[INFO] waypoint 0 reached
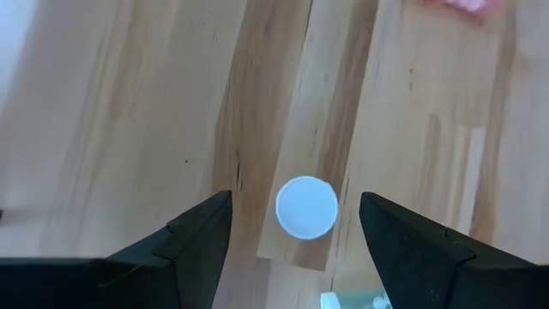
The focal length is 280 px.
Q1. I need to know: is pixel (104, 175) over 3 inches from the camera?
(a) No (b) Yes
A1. b

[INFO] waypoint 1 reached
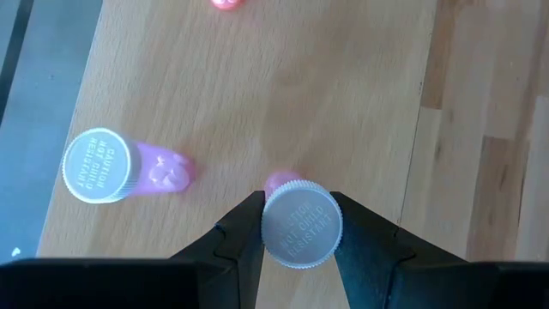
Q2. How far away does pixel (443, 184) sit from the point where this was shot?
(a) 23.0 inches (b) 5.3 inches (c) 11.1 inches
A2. c

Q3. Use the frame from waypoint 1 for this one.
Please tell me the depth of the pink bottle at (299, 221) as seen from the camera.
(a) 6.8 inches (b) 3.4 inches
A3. b

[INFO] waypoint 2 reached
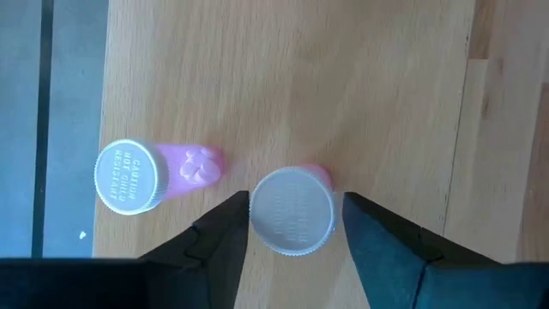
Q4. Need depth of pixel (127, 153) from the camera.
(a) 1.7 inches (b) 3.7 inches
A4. b

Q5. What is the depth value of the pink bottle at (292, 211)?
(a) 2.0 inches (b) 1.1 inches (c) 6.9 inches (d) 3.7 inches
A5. d

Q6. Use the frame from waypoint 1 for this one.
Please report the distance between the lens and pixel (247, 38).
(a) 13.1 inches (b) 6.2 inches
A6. b

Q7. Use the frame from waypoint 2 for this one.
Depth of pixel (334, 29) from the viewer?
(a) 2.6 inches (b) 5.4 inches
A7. b

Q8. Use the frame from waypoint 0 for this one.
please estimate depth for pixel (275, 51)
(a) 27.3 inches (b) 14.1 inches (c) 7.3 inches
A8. c

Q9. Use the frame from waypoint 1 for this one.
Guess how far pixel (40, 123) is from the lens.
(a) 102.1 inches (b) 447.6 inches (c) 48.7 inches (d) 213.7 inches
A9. c

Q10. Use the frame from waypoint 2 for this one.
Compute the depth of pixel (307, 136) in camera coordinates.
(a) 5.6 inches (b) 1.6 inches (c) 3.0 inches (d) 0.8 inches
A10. a

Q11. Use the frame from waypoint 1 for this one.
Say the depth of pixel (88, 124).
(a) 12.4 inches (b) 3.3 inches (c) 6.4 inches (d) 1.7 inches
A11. c

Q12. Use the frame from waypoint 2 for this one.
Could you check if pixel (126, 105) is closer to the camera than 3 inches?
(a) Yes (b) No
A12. b

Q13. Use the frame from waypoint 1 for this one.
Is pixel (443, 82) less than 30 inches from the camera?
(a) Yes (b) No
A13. a

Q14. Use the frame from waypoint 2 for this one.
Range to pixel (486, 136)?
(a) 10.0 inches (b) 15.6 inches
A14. a

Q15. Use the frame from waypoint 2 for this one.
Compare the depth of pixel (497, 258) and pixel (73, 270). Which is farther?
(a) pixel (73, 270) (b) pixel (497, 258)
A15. b

